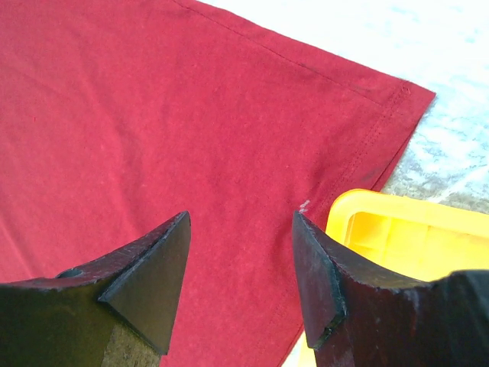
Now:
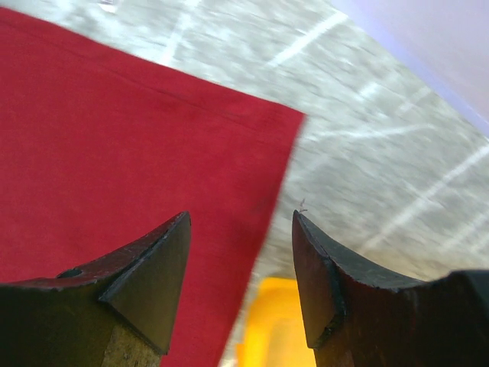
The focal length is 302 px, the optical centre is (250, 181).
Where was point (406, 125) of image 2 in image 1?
out of view
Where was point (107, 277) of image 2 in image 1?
on the gripper
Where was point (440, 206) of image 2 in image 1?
out of view
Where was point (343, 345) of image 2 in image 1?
on the gripper
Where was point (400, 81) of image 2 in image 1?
out of view
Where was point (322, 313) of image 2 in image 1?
on the gripper
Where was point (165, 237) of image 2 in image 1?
on the gripper
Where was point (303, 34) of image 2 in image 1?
out of view
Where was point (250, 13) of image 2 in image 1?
out of view
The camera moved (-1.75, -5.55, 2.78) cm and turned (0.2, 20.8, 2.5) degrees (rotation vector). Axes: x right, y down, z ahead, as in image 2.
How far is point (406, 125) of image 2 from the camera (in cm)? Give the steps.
Same point in image 1: out of view, so can't triangulate
Depth by eye ≈ 21.7 cm
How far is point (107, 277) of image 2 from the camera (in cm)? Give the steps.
Same point in image 1: it moves with the camera, so can't triangulate
Depth by eye ≈ 6.9 cm
